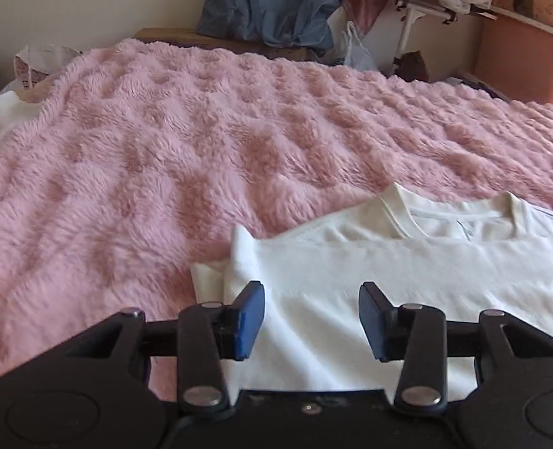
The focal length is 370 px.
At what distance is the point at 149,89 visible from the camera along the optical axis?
1.567ft

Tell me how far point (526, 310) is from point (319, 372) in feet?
0.625

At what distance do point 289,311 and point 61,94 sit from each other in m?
0.432

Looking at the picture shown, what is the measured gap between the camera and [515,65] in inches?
48.16

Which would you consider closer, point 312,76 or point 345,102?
point 345,102

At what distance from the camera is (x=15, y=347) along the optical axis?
18.6 cm

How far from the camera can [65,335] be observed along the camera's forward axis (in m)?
0.205

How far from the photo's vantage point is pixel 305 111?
20.06 inches

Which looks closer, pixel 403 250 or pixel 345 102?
pixel 403 250

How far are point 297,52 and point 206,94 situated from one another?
94.7cm

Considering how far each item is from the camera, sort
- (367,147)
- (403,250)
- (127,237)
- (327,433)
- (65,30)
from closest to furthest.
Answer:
1. (327,433)
2. (127,237)
3. (403,250)
4. (367,147)
5. (65,30)

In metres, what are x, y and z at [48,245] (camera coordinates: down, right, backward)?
(0.019, -0.180, -0.254)

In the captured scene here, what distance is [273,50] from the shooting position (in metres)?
1.265

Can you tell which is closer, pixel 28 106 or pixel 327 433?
pixel 327 433

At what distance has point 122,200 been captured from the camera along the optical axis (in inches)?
12.16

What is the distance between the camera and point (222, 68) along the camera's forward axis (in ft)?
1.995

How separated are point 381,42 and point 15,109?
56.53 inches

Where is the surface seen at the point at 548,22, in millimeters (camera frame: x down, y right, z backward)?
(-741, 996, -955)

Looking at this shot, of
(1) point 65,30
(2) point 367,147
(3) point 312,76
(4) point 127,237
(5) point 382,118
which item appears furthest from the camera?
(1) point 65,30

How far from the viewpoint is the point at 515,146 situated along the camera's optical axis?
56.0cm

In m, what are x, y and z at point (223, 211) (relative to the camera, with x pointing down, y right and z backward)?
(-0.011, -0.046, -0.321)

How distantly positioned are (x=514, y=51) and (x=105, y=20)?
1.742m

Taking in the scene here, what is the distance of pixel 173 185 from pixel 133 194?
0.040 metres
